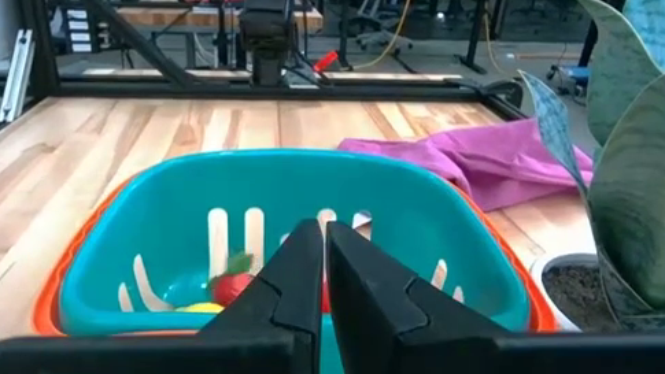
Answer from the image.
By my estimate, the spot at pixel [63, 285] is 19 cm from the camera.
Of the spot at pixel [274, 113] and the spot at pixel [151, 233], the camera is farther from the spot at pixel [274, 113].
The distance from the spot at pixel [151, 233] to the spot at pixel [391, 144] is 35 cm.
Seen from the camera, the spot at pixel [557, 32] lies at a depth of 470 cm.
